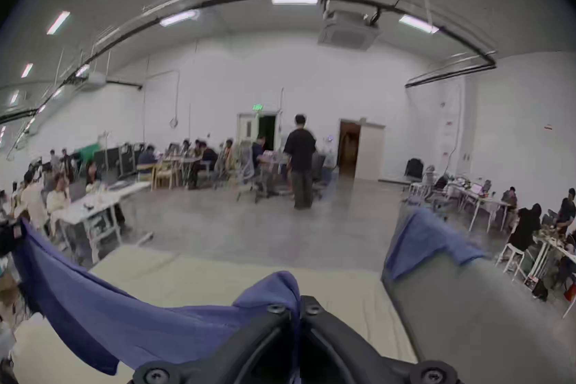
The real width of the shirt at (300, 146) is roughly 0.50 meters.
The camera is separated from the shirt at (300, 146) by 3.21 meters.
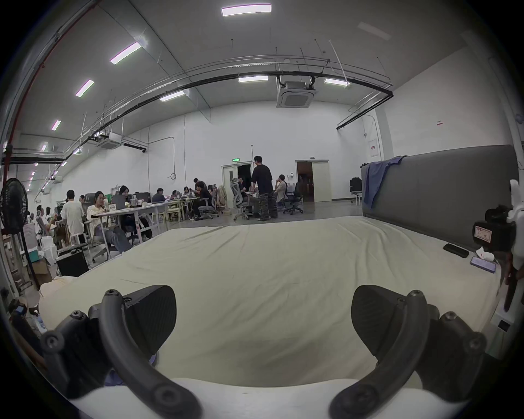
The camera is separated from the shirt at (261, 175) by 3.90 meters.
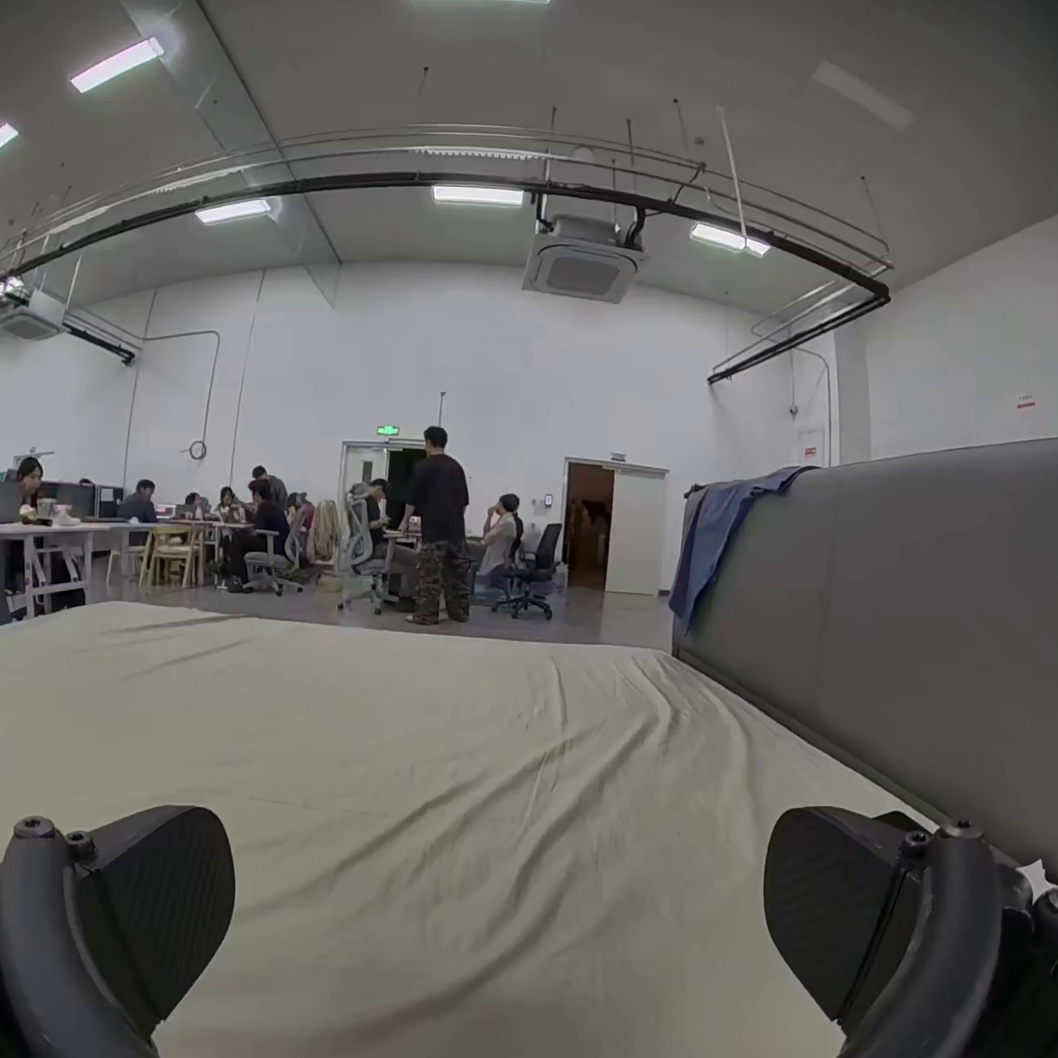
The camera is separated from the shirt at (439, 494) by 3.87 meters.
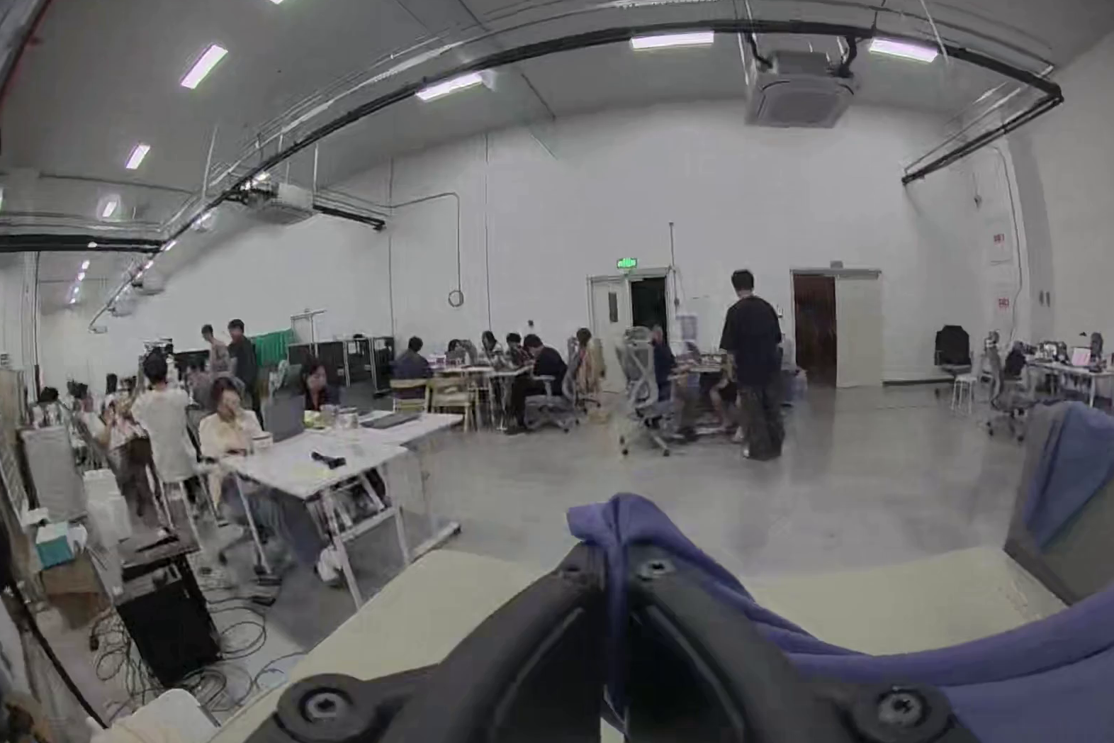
The camera is separated from the shirt at (752, 337) by 3.18 meters.
